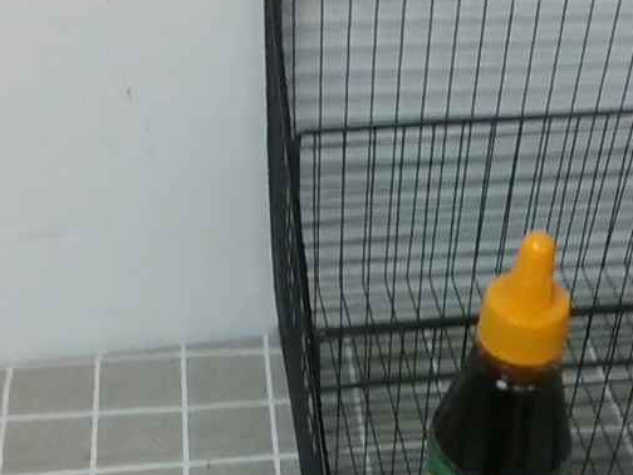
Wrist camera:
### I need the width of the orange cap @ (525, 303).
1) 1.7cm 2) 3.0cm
2)

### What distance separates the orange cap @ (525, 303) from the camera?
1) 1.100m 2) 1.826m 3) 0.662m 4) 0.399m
4)

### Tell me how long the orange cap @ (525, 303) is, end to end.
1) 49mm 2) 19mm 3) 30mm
1)

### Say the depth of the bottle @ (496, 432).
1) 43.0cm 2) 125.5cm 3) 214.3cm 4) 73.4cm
1)

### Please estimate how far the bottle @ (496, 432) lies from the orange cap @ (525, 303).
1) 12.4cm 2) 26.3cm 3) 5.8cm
3)

